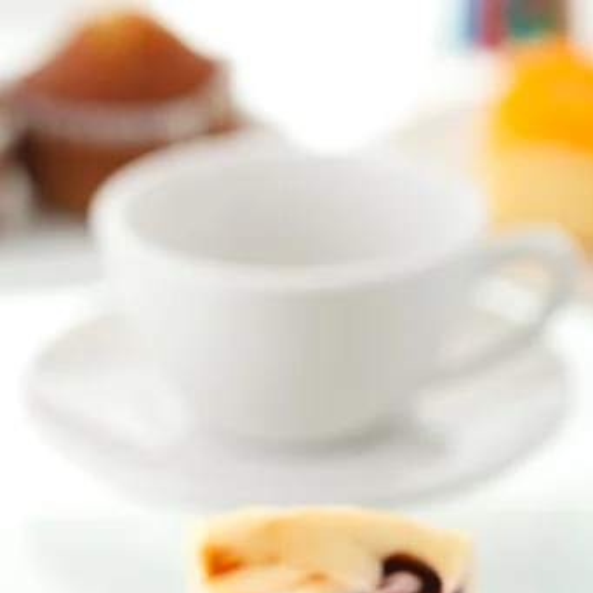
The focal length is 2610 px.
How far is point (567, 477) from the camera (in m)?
0.672
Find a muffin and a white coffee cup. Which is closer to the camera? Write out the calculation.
Muffin: pixel (115, 103), depth ≈ 78.3 cm
White coffee cup: pixel (303, 280), depth ≈ 62.4 cm
Comparison: 62.4 < 78.3
Closer: white coffee cup
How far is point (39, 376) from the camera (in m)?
0.673
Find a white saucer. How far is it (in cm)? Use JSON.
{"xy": [232, 475], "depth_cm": 63.5}
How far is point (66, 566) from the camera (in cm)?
63.5
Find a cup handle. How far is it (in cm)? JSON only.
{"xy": [546, 296], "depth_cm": 67.2}
